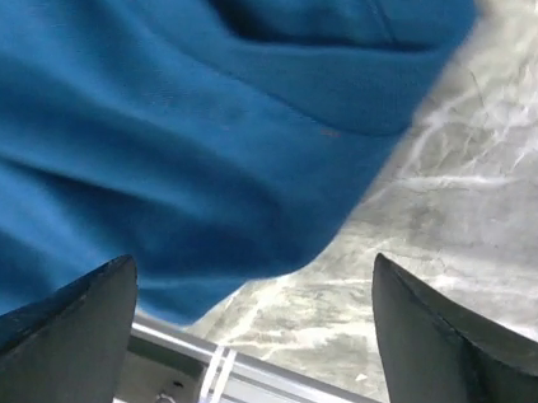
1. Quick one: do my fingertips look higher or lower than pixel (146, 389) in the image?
higher
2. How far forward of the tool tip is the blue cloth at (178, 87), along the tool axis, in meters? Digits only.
0.034
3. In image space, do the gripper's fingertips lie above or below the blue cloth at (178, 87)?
below
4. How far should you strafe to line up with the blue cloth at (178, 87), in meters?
0.020 to the left
